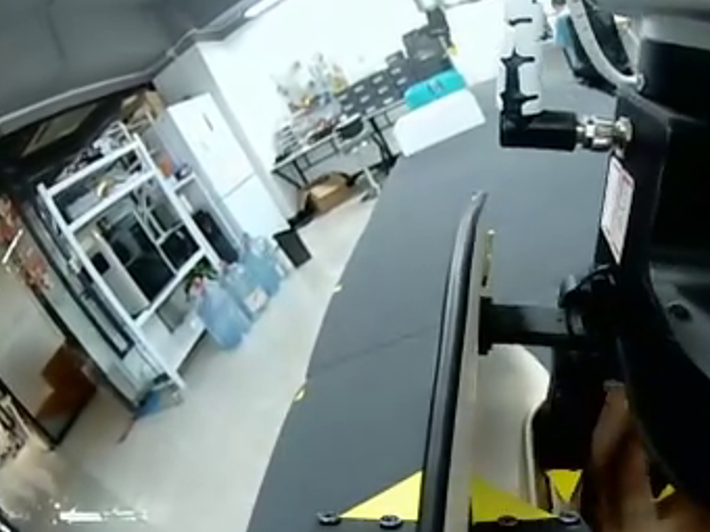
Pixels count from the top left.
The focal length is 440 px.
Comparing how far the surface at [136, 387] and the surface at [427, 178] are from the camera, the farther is the surface at [136, 387].
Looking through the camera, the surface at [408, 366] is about 0.5 m away.
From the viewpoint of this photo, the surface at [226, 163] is 4.8 m away.
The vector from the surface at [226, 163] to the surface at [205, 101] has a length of 1.0 m.
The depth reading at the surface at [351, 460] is 0.4 m.
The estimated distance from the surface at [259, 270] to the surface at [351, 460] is 3.5 m.
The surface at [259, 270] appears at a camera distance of 3.8 m.
